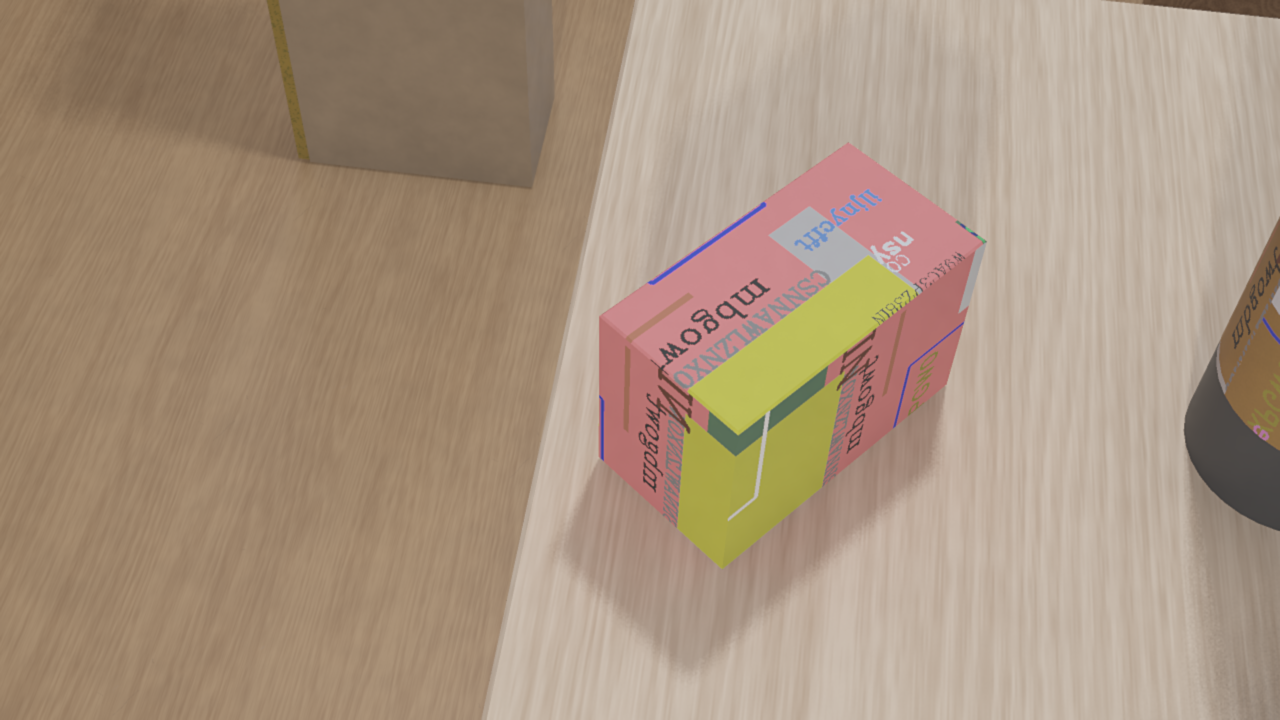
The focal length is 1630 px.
Question: Find the depth of the box seen at (782, 349).
Answer: 510 mm

Question: The point at (126, 264) or the point at (1020, 483): which one is nearer the camera?
Answer: the point at (1020, 483)

Question: Estimate the camera's range to the point at (92, 73).
Answer: 2012 mm

Question: Assess if the point at (1226, 267) is at a larger distance from the camera than the point at (675, 306).
Answer: yes

Question: The point at (363, 2) — depth?
Answer: 1717 mm

Question: So how far away from us is the point at (428, 275) in this picture?
Answer: 1822 mm

Question: Kindly provide the distance between the point at (1226, 267) and the box seen at (782, 349).
Answer: 232 mm

